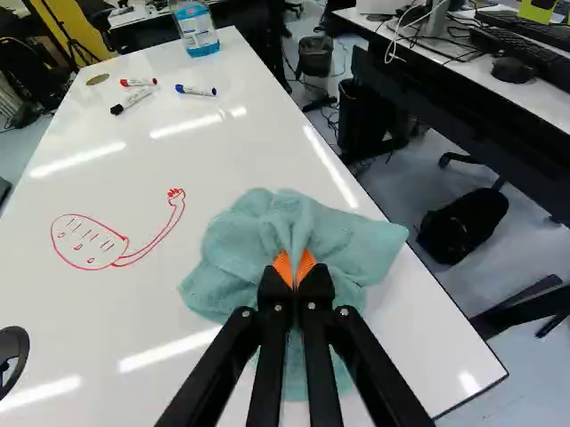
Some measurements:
measured depth of the spray bottle at pixel x=195, y=30: 62.2 cm
closest between the tape roll at pixel x=97, y=79 and the green towel at pixel x=240, y=241: The green towel
the surface at x=143, y=197 distance from viewpoint: 34.2 cm
distance camera to the surface at x=287, y=318: 12.4 cm
line length the tape roll at pixel x=97, y=79 to the green towel at pixel x=240, y=241: 86.6 cm
which farther the surface at x=534, y=130 vs the surface at x=209, y=213: The surface at x=534, y=130
